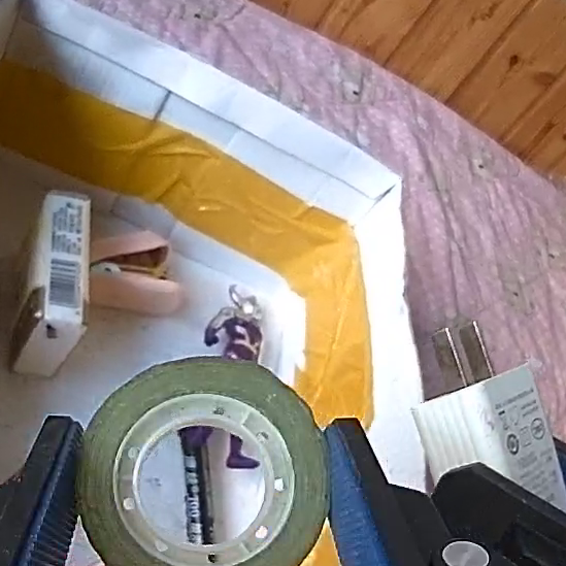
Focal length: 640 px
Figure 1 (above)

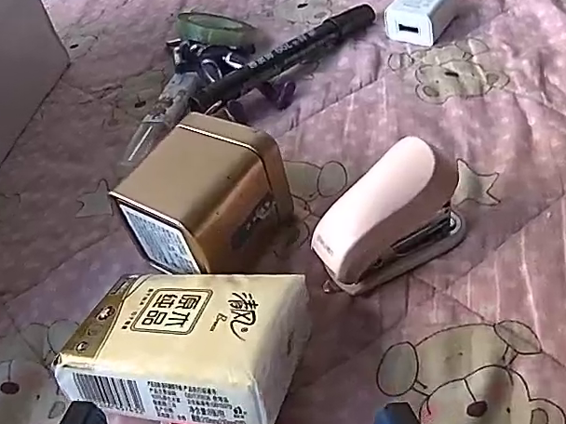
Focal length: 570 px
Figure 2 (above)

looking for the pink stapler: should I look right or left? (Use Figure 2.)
right
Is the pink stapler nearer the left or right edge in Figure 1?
left
